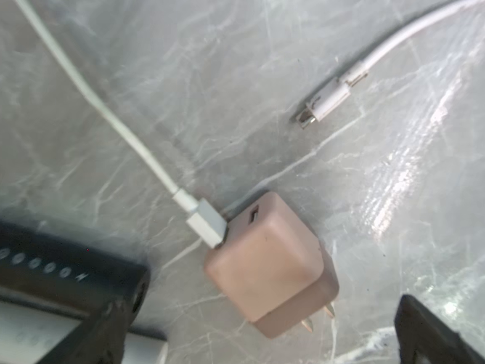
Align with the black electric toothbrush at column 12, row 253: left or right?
left
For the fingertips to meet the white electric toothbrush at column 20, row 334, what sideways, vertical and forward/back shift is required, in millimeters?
126 mm to the left, 57 mm down and 28 mm forward
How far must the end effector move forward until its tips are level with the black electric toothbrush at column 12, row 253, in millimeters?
39 mm
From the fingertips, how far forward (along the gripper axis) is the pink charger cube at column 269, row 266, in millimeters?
20 mm
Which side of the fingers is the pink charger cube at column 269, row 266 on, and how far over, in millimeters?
3 mm to the right
